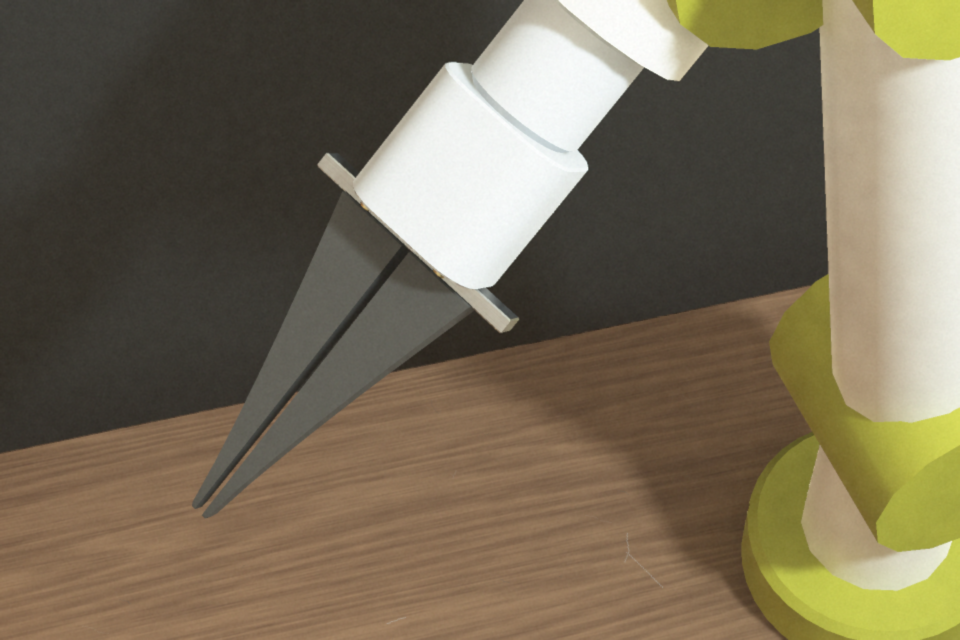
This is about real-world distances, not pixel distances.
The vector from point (x=429, y=588) to point (x=719, y=34) has a length of 42.2 cm.
Looking through the camera, point (x=878, y=623) is about 107.9 cm away.
The scene depth at point (x=429, y=588) is 112.4 cm.
Point (x=797, y=432) lies at roughly 117.8 cm from the camera.
Point (x=318, y=591) is at a depth of 112.2 cm.
The distance between the camera and point (x=617, y=123) comes out to 117.6 cm.
In this image, the depth of point (x=694, y=17) is roughly 76.4 cm.
